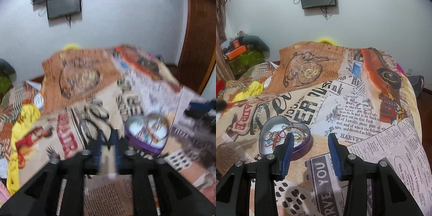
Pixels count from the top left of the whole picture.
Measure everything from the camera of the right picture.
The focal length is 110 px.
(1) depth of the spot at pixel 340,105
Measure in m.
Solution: It's about 0.266 meters away.
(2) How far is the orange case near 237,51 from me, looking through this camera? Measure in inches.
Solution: It's about 36.8 inches away.
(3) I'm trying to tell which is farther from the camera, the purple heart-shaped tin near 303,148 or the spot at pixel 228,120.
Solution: It would be the spot at pixel 228,120.
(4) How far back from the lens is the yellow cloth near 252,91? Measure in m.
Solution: I'd say 0.497 meters.
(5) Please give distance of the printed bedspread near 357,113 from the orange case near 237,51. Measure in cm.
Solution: I'd say 159.2 centimeters.
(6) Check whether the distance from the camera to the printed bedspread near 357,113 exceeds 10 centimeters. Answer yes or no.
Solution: Yes
